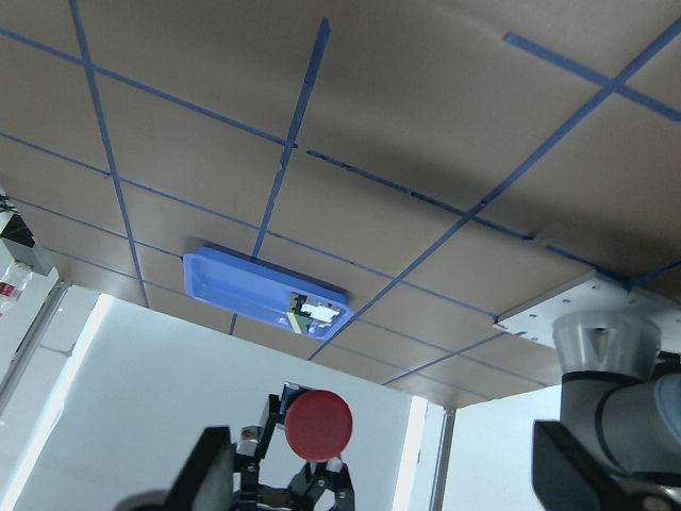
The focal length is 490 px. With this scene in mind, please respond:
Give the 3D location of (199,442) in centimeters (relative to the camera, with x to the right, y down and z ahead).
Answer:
(-4.0, 5.2, 13.4)

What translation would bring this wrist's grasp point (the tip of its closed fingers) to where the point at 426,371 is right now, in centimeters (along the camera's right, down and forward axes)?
(19.2, 24.3, 109.9)

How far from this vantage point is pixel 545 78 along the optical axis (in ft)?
1.37

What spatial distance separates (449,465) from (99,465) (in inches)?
58.66

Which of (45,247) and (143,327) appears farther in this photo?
(143,327)

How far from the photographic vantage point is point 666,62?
37.8cm

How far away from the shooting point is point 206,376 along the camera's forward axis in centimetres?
223.7

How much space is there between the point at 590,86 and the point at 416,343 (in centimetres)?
76.0

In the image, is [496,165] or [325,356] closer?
[496,165]

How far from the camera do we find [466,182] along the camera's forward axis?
56.3 centimetres

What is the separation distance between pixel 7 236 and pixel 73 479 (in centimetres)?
133.7

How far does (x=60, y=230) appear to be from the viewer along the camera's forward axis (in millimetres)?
1019

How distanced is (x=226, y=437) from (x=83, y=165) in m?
0.74

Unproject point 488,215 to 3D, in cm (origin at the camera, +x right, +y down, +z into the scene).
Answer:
(17.6, -4.5, 60.8)

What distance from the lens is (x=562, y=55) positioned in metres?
0.40

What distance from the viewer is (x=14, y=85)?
2.014ft

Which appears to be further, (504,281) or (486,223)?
(504,281)

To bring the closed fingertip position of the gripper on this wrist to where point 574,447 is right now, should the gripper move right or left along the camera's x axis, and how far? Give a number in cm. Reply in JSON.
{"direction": "right", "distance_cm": 4.8}

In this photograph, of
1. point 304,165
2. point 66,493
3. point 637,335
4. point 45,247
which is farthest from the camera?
point 66,493

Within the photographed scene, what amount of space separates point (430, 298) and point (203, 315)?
0.69 meters

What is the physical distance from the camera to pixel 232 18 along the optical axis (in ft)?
1.45

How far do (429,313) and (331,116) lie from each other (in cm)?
50.9

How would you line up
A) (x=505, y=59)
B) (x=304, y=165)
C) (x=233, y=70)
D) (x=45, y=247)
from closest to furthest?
1. (x=505, y=59)
2. (x=233, y=70)
3. (x=304, y=165)
4. (x=45, y=247)

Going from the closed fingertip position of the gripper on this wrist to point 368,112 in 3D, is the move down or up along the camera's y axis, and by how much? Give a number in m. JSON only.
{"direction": "up", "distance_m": 0.204}

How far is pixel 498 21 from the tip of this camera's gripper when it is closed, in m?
0.35

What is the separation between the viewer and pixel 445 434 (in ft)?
4.97

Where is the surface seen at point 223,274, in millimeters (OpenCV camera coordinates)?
(-248, 44, 995)
